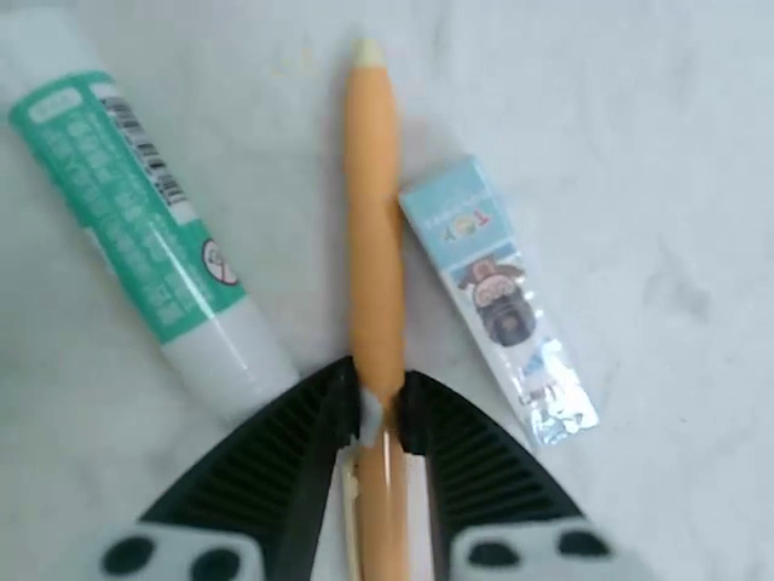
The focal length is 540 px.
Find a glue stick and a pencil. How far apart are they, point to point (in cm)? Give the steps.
Glue stick: at (61, 99), depth ≈ 10.5 cm
Pencil: at (369, 115), depth ≈ 11.4 cm
Difference in the image plane ≈ 5.9 cm
Depth difference = 11.4 − 10.5 = 0.9 cm
Distance = √(difference in the image plane² + depth difference²) = √(5.9² + 0.9²) = 6.0 cm
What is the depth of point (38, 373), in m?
0.125
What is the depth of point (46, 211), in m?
0.118
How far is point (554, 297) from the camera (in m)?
0.126
